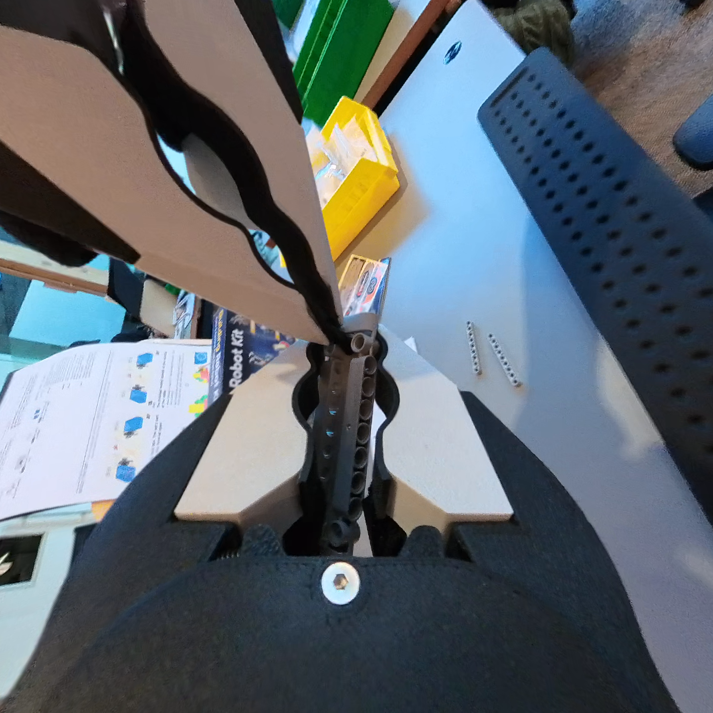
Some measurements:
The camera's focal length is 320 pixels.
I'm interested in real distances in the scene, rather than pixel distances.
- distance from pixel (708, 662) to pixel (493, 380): 260 mm
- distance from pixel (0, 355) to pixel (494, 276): 5318 mm
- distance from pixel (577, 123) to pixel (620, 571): 442 mm
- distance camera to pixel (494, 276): 418 mm
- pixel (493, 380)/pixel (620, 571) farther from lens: pixel (493, 380)
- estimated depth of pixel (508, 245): 411 mm
